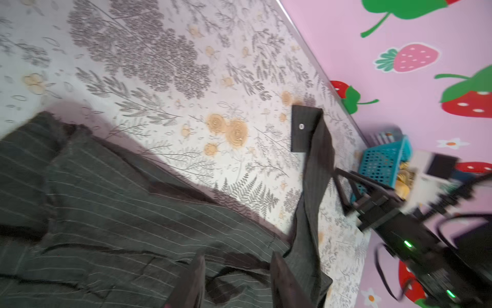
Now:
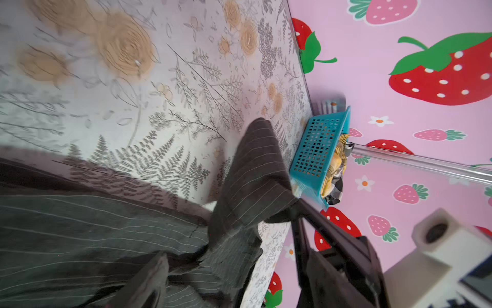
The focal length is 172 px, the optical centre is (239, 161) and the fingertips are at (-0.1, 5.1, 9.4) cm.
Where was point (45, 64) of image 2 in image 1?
[211, 148]
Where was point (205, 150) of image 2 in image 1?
[275, 184]
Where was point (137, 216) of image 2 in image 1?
[242, 222]
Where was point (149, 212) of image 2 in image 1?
[247, 221]
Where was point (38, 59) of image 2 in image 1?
[209, 147]
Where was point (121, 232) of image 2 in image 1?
[232, 233]
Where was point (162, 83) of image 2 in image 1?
[251, 146]
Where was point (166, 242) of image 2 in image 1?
[253, 248]
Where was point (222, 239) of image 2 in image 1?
[291, 253]
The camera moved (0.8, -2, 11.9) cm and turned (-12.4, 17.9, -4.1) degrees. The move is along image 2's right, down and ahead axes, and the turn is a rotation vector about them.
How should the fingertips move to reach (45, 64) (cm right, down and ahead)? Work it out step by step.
In image 1: (211, 148)
Lens distortion: small
Without the rotation = (211, 148) rotated by (12.4, -17.9, 4.1) degrees = (151, 101)
Parallax in x = 151 - 45 = 106 px
Pixels from centre = 151 - 239 = -88 px
Depth = (focal length × move right - pixels from centre × move ahead) / parallax = (172 × 0.8 - (-88) × 11.9) / 106 = (137.6 - (-1047.2)) / 106 = 1184.8 / 106 = 11.2 cm
Right of the camera ≈ -12.6 cm
Down from the camera ≈ -6.0 cm
From the fingertips = (right, down, depth) - fingertips = (-12.6, -6.0, 11.2) - (-0.1, 5.1, 9.4) = (-12.5, -11.1, 1.8) cm
Between the fingers? no
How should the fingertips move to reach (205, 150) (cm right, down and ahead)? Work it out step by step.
In image 1: (275, 184)
Lens distortion: small, but non-square pixels can throw off triangulation
Depth by eye ≈ 24.1 cm
Right of the camera ≈ -4.7 cm
Down from the camera ≈ -1.4 cm
From the fingertips = (right, down, depth) - fingertips = (-4.7, -1.4, 24.1) - (-0.1, 5.1, 9.4) = (-4.6, -6.5, 14.7) cm
Between the fingers? no
